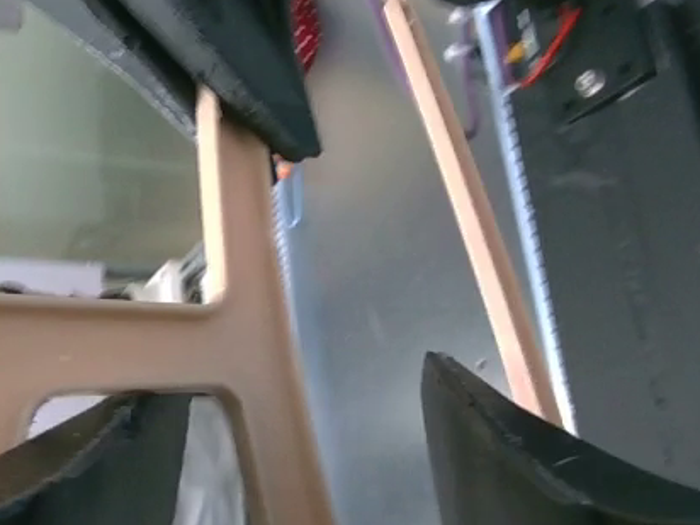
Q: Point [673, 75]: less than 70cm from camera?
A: yep
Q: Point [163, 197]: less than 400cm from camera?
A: yep
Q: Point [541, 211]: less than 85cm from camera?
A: yep
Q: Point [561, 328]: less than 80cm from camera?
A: yep
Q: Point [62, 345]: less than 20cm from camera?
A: yep
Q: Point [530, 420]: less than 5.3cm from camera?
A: nope
